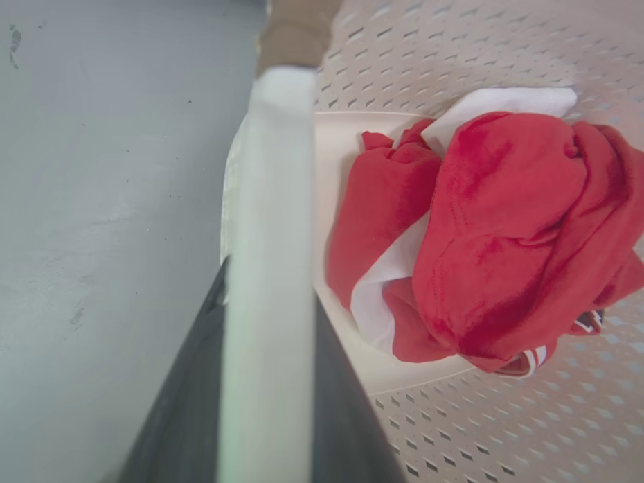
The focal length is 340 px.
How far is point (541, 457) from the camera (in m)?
0.193
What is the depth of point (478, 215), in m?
0.173
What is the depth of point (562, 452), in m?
0.194
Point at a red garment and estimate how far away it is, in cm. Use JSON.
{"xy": [545, 205], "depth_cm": 16.8}
